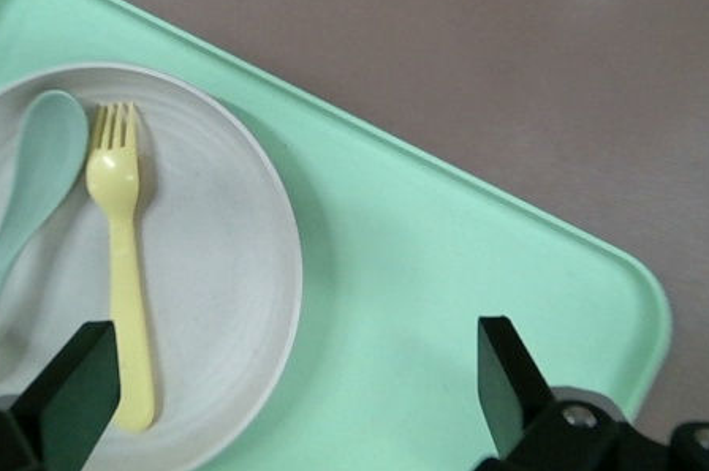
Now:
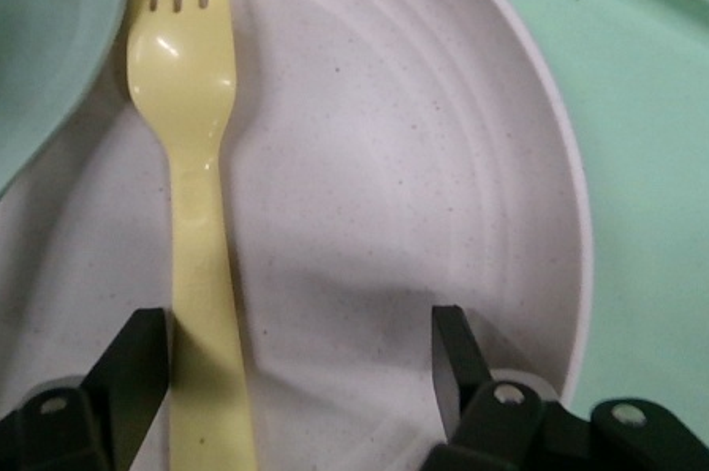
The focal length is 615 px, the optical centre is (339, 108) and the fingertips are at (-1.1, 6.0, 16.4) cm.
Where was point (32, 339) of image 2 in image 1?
[44, 316]
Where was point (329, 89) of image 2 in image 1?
[192, 183]
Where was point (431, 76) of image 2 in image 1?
[240, 177]
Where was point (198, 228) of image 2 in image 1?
[122, 256]
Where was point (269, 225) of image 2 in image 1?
[162, 256]
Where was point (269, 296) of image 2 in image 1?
[162, 294]
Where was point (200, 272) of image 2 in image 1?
[124, 279]
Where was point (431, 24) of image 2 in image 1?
[241, 151]
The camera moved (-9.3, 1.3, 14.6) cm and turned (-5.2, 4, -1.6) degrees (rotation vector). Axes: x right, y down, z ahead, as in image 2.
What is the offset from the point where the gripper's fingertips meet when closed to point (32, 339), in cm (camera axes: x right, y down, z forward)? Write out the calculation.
Same point in image 1: (44, 316)
Lens distortion: small
Corrected for the turn = (44, 316) rotated by (5.2, -4, 1.6) degrees = (-7, 253)
Disparity in y = 253 - 339 = -86 px
Pixels from centre = 253 - 108 = 145 px
Depth = (focal length × move down - pixels from centre × move ahead) / disparity = (615 × 1.3 - 145 × 14.6) / (-86) = (799.5 - 2117) / (-86) = -1317.5 / (-86) = 15.3 cm
Right of the camera = (x - centre x) × depth / focal length = (32 - 339) × 15.3 / 615 = -7.6 cm
Down from the camera = (y - centre y) × depth / focal length = (339 - 108) × 15.3 / 615 = 5.7 cm
Offset = (right, down, depth) - fingertips = (-7.6, 5.7, 15.3) - (-1.1, 6.0, 16.4) = (-6.5, -0.3, -1.1) cm
Would the fingertips close on that exact spot? no
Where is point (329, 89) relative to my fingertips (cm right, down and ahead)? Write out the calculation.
Same point in image 1: (192, 183)
Lens distortion: small
Corrected for the turn = (192, 183) rotated by (5.2, -4, 1.6) degrees = (146, 123)
Disparity in x = 146 - 329 = -183 px
Pixels from centre = 146 - 339 = -193 px
Depth = (focal length × move right - pixels from centre × move ahead) / disparity = (615 × (-9.3) - (-193) × 14.6) / (-183) = (-5719.5 - (-2817.8)) / (-183) = -2901.7 / (-183) = 15.9 cm
Right of the camera = (x - centre x) × depth / focal length = (329 - 339) × 15.9 / 615 = -0.3 cm
Down from the camera = (y - centre y) × depth / focal length = (89 - 108) × 15.9 / 615 = -0.5 cm
Offset = (right, down, depth) - fingertips = (-0.3, -0.5, 15.9) - (-1.1, 6.0, 16.4) = (0.8, -6.5, -0.5) cm
Would the fingertips close on that exact spot? no
